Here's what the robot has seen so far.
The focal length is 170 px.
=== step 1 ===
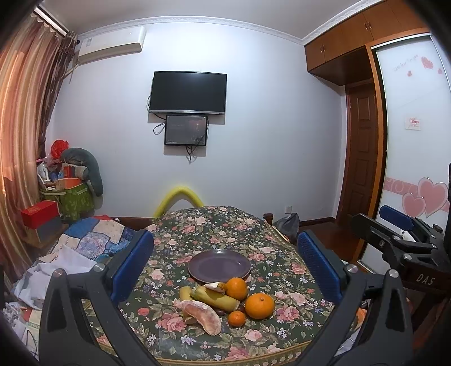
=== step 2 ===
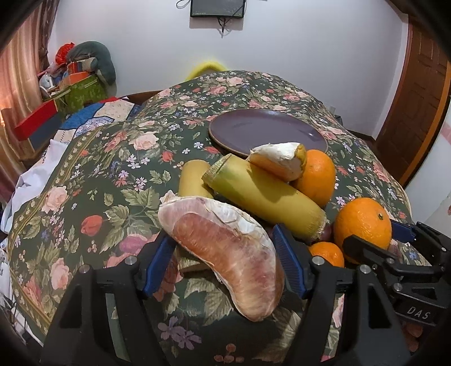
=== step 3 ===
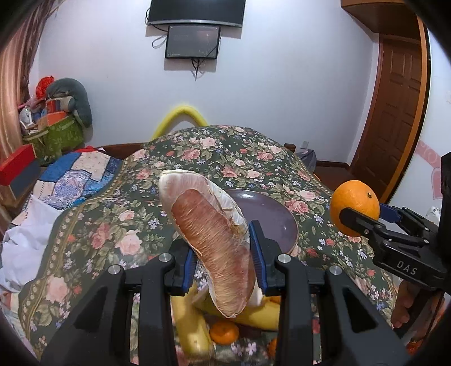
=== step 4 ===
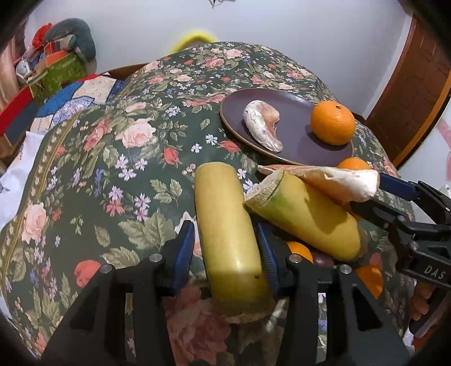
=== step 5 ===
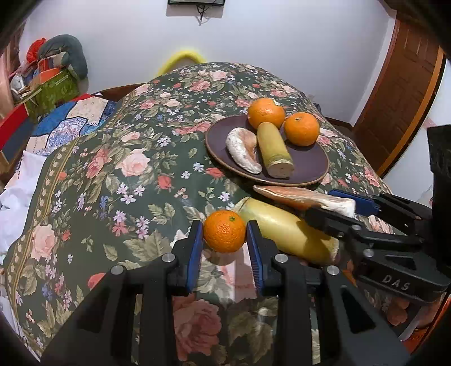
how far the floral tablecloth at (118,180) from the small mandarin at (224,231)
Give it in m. 0.14 m
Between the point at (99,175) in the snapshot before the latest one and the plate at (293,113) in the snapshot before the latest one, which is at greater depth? the plate at (293,113) in the snapshot before the latest one
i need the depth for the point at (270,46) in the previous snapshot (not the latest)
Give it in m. 1.06 m
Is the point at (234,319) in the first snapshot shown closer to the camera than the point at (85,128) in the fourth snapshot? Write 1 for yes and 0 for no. 0
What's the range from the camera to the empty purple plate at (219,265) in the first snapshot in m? 0.50 m
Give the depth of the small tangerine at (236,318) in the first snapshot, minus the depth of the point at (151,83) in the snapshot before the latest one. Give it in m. -0.06 m
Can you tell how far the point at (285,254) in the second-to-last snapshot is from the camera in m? 0.08 m
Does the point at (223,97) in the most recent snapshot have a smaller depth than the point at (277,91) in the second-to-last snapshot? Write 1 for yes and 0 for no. 0
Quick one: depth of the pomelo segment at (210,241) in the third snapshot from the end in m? 0.09 m
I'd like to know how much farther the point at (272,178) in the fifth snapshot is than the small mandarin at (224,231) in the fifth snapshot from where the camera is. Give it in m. 0.10 m
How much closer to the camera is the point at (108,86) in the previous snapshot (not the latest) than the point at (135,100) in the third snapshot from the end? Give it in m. 0.61 m
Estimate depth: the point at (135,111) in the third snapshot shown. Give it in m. 1.23 m
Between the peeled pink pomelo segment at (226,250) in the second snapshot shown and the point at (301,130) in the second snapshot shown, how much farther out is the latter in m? 0.19 m
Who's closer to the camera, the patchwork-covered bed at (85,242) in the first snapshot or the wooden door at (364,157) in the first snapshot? the patchwork-covered bed
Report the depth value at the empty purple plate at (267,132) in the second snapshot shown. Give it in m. 0.28 m
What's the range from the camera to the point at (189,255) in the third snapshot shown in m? 0.08 m
